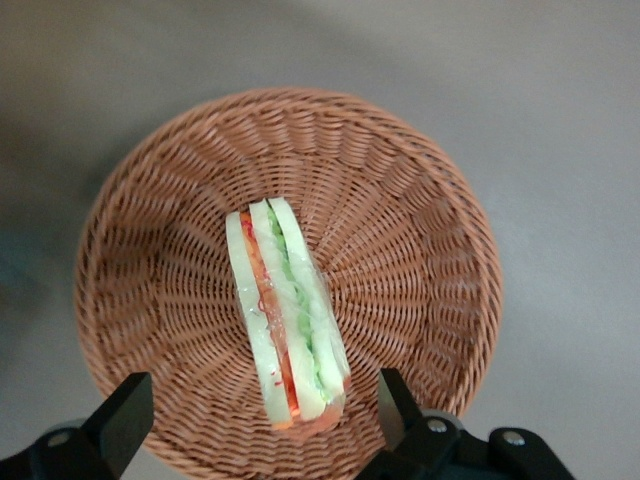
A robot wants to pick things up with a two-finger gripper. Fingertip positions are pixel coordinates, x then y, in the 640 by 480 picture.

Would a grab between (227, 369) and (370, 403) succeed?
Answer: Yes

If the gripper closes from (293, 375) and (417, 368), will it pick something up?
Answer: No

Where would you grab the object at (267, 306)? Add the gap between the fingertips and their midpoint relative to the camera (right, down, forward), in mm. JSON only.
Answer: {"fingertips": [[226, 371], [362, 304]], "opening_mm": 89, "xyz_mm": [-17, 54, 224]}

